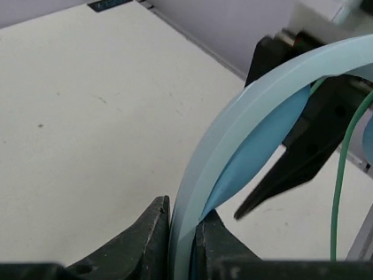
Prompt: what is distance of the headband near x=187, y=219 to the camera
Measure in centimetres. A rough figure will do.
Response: Around 11 centimetres

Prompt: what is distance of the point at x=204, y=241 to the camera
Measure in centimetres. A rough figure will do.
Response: Around 10 centimetres

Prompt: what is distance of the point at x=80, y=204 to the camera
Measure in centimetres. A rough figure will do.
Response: Around 47 centimetres

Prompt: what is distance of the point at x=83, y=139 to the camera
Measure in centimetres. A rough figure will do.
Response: Around 54 centimetres

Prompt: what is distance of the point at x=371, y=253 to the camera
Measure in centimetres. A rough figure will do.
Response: Around 54 centimetres

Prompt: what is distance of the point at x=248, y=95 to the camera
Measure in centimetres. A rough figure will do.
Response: Around 11 centimetres

